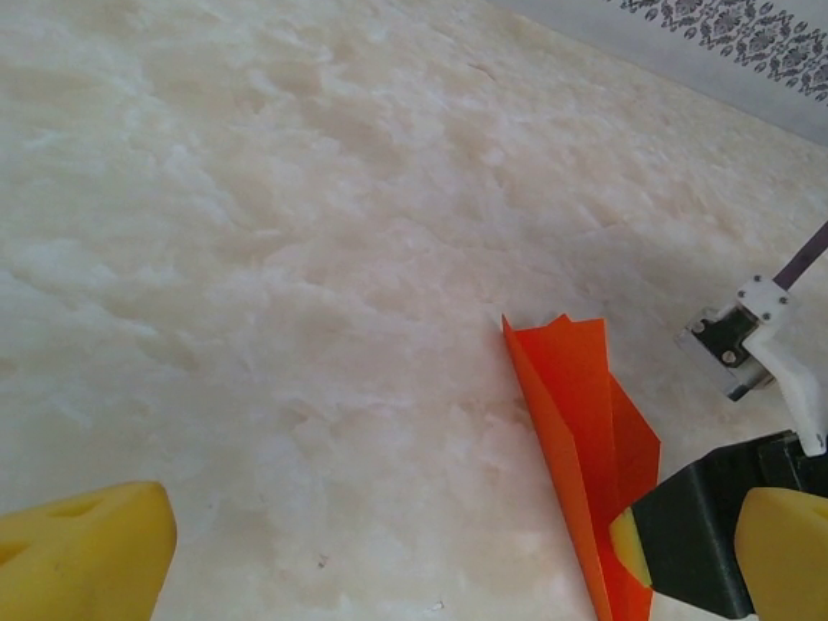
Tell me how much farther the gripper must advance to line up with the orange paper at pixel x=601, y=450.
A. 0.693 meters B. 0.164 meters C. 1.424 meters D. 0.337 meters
B. 0.164 meters
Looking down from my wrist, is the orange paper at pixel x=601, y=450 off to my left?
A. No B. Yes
A. No
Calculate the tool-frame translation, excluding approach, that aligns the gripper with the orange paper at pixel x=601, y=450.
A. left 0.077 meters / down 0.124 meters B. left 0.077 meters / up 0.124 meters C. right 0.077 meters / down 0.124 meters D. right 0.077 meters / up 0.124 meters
C. right 0.077 meters / down 0.124 meters
